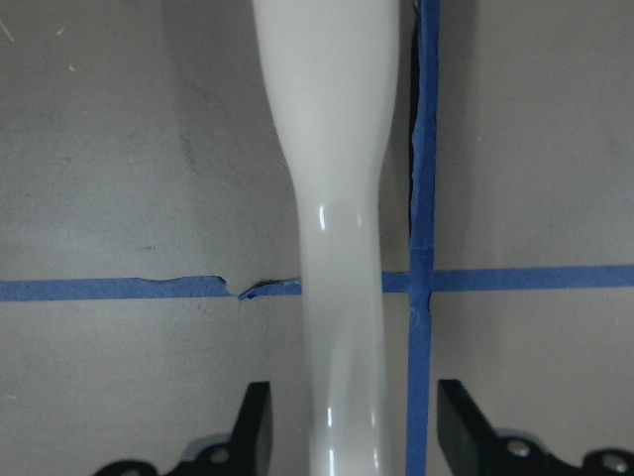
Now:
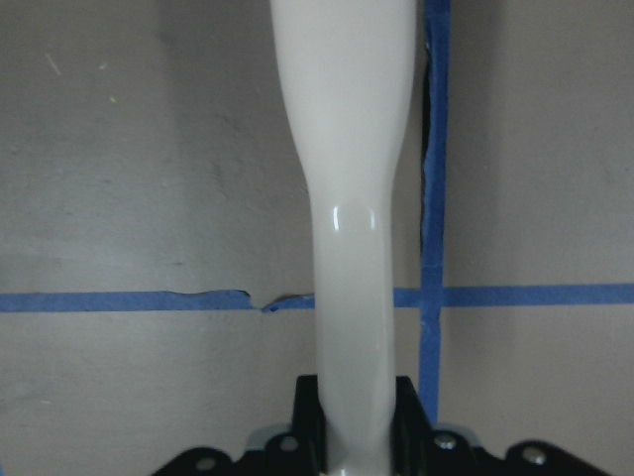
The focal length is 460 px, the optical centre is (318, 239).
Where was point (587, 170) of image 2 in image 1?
[590, 141]
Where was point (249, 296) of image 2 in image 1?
[224, 282]
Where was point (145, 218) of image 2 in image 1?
[110, 199]
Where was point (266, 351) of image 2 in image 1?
[245, 341]
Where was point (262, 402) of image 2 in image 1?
[241, 395]
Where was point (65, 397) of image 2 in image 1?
[33, 392]
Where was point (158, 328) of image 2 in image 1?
[129, 318]
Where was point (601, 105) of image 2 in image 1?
[605, 69]
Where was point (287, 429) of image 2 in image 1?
on the gripper
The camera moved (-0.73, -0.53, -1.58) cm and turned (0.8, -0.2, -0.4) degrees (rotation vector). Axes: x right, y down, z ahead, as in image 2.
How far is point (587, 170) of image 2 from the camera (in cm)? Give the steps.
In image 1: (590, 141)
Lens distortion: small
With the camera's turn undone = (590, 141) rotated by (-0.8, 0.2, 0.4) degrees = (592, 149)
Parallax in y = 149 - 170 = -21 px
Pixels from centre = 149 - 239 = -90 px
Depth = (focal length × move down - pixels from centre × move ahead) / parallax = (460 × (-0.53) - (-90) × (-1.58)) / (-21) = (-243.8 - 142.2) / (-21) = -386 / (-21) = 18.4 cm
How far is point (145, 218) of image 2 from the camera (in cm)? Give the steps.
In image 1: (110, 199)
Lens distortion: small
With the camera's turn undone = (110, 199) rotated by (-0.8, 0.2, 0.4) degrees = (112, 204)
Parallax in x = 112 - 145 = -33 px
Pixels from centre = 112 - 318 = -206 px
Depth = (focal length × move right - pixels from centre × move ahead) / parallax = (460 × (-0.73) - (-206) × (-1.58)) / (-33) = (-335.8 - 325.48) / (-33) = -661.28 / (-33) = 20.0 cm
